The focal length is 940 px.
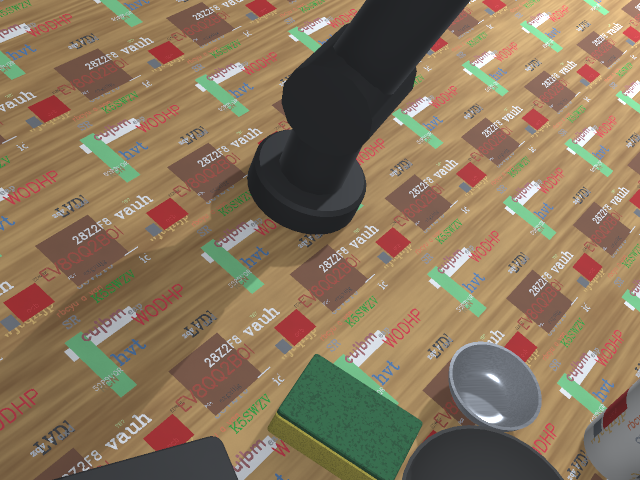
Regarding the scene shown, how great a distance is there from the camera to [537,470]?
77.8cm

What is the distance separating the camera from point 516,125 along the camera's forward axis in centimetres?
113.0

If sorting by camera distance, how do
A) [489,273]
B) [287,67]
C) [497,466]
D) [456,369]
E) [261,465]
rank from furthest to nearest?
1. [287,67]
2. [489,273]
3. [456,369]
4. [497,466]
5. [261,465]

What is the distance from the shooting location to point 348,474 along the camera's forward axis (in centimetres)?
74.2

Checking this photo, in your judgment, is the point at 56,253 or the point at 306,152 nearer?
the point at 56,253

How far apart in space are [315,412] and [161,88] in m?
0.41

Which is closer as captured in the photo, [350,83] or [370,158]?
[350,83]

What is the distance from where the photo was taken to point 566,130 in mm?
1157

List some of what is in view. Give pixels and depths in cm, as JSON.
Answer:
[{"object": "bowl", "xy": [494, 387], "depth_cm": 85.9}]

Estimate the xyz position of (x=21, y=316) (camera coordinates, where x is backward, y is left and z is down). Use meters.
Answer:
(-0.753, 0.240, 0.061)

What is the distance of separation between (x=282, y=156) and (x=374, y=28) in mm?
191

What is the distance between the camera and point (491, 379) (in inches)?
33.95

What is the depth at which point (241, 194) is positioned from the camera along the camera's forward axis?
0.91 m

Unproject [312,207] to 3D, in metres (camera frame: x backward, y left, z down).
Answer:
(-0.884, 0.007, -0.031)

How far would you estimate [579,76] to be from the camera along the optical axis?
1244mm

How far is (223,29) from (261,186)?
0.862 feet

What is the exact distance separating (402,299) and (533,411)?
16.0 centimetres

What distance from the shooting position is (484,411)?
83.7 cm
